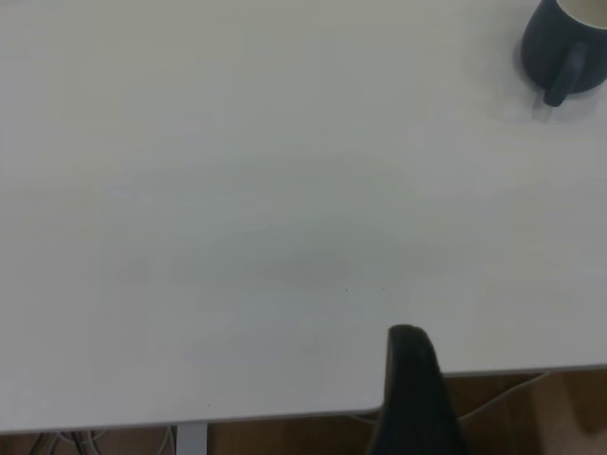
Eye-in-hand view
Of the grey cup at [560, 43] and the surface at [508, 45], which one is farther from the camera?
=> The surface at [508, 45].
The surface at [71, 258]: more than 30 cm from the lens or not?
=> Yes.
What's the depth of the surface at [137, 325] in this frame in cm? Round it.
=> Approx. 48 cm.
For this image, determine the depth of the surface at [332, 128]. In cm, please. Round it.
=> Approx. 56 cm.
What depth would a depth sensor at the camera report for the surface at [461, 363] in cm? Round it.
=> Approx. 46 cm.
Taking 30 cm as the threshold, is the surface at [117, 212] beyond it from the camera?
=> Yes.
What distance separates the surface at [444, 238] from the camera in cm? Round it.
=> Approx. 51 cm.
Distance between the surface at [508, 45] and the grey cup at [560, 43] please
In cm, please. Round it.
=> Approx. 10 cm.
